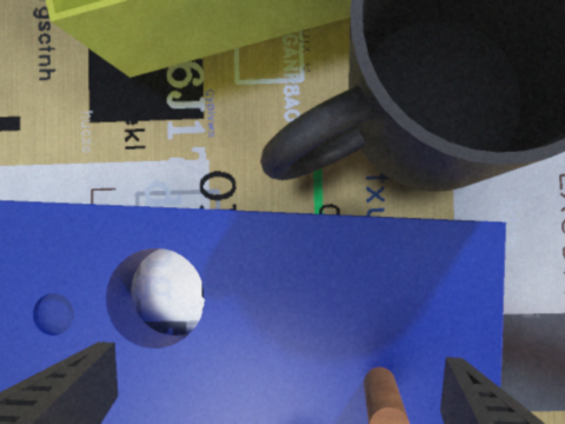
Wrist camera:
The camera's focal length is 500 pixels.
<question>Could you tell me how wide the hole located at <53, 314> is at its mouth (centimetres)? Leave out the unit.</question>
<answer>1.6</answer>
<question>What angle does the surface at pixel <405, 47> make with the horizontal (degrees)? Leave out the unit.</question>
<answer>0</answer>
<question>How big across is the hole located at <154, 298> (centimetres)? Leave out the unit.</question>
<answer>3.9</answer>
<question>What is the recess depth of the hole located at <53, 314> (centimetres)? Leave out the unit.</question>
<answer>0.3</answer>
